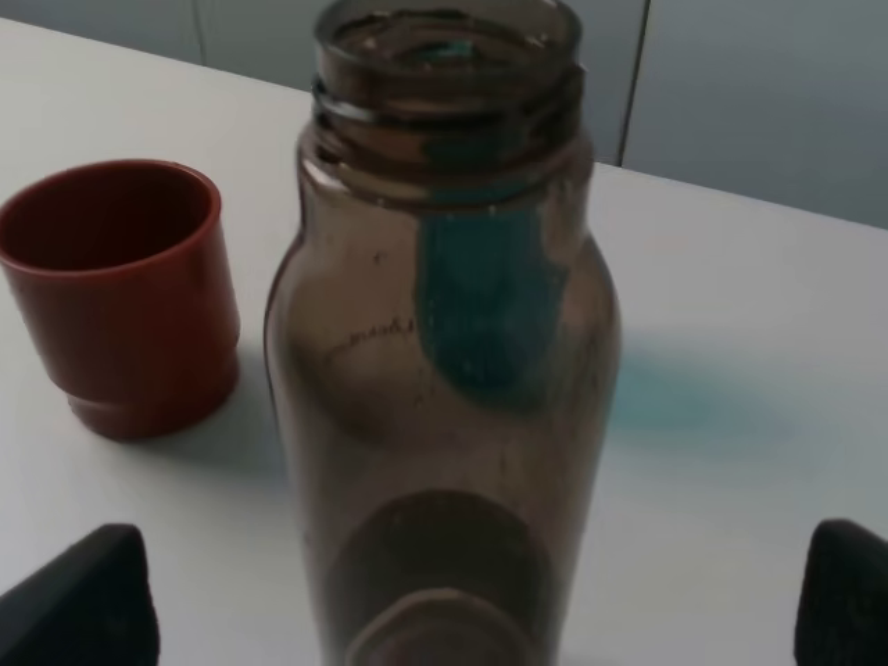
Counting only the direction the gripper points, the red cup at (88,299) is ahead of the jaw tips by 16.7 centimeters.
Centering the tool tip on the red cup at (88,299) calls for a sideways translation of 11.5 centimeters left.
